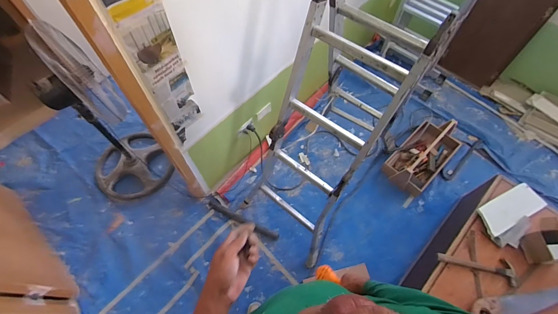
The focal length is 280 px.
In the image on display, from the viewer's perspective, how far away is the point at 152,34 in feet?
2.682

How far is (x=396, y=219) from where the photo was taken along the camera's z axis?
5.099ft

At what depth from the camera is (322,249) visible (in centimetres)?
148.3

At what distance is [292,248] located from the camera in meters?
1.527

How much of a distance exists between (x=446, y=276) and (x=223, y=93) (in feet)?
3.929

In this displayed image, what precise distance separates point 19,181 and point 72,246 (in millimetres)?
563

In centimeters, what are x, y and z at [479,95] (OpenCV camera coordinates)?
(144.7, -44.3, 202.6)

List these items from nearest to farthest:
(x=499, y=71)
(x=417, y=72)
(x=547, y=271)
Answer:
(x=417, y=72) → (x=547, y=271) → (x=499, y=71)

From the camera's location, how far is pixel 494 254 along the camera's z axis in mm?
1165

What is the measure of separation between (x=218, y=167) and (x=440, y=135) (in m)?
1.359

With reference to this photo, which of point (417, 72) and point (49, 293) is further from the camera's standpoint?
point (49, 293)

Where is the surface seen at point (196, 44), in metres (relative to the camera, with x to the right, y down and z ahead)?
(-0.311, -0.424, 1.053)

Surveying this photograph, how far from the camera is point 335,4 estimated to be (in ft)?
2.959

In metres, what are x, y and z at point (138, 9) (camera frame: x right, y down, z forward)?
(-0.373, -0.392, 0.746)

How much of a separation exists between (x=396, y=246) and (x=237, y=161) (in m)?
0.993

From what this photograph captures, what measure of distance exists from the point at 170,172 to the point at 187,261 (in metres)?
0.547

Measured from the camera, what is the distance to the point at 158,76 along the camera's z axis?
3.003 ft

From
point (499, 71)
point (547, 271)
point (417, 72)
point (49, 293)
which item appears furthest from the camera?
point (499, 71)

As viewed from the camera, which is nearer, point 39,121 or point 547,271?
point 547,271

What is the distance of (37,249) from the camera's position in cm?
133.2

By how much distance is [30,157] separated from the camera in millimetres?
1794

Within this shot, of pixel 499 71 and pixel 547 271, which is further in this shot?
pixel 499 71

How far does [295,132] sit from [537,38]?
1.754 metres
